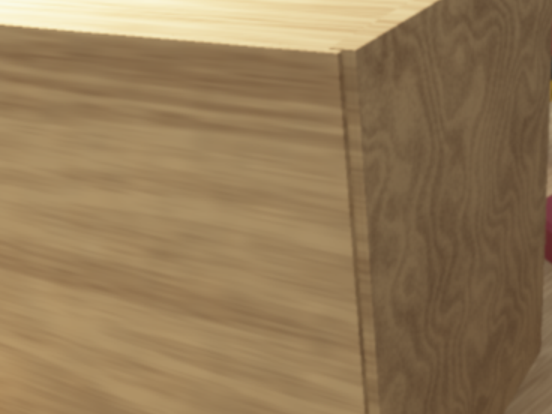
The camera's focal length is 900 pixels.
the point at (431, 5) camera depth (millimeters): 359
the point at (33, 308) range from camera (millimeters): 483
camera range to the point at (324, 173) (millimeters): 337
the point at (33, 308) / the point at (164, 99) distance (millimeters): 173
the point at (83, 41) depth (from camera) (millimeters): 378
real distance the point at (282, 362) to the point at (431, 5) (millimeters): 165
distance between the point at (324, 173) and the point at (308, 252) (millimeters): 38
